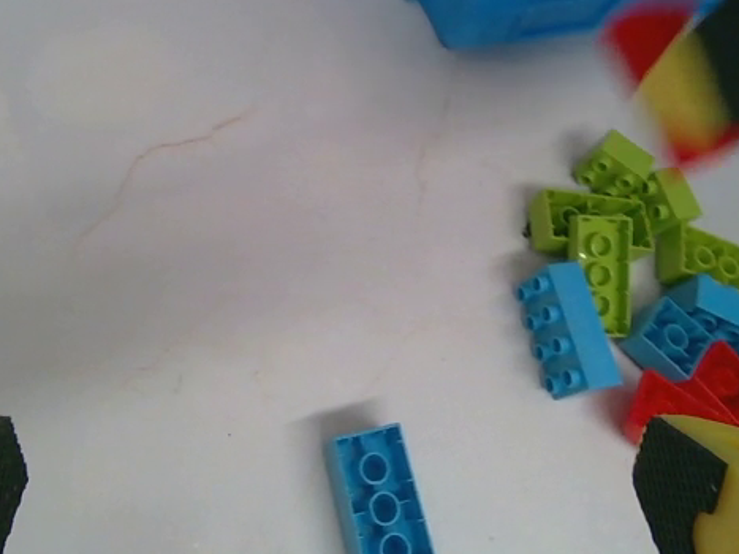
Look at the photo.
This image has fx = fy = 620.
Q: From the camera's view, would pushing the blue brick at (388, 546) on its left side make it slide toward the green brick at (600, 241)?
A: yes
Q: Assuming the lens faces north, is the green brick at (600, 241) east or west of the blue brick at (388, 546)?
A: east
Q: Treating the image as a 2D array with row 0 at the bottom, is the blue brick at (388, 546) in a lower-numbered row than the green brick at (600, 241)?
A: yes
